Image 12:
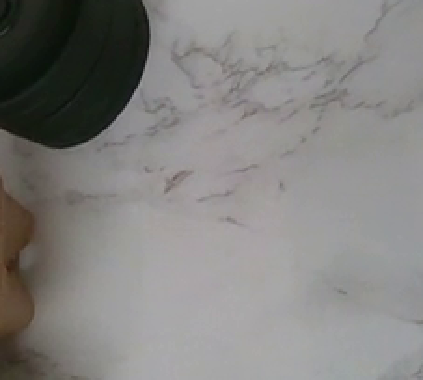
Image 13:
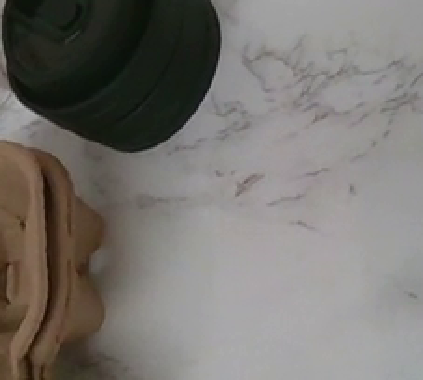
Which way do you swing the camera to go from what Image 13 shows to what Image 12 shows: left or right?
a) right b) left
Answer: a) right
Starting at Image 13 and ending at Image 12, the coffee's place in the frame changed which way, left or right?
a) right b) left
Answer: b) left
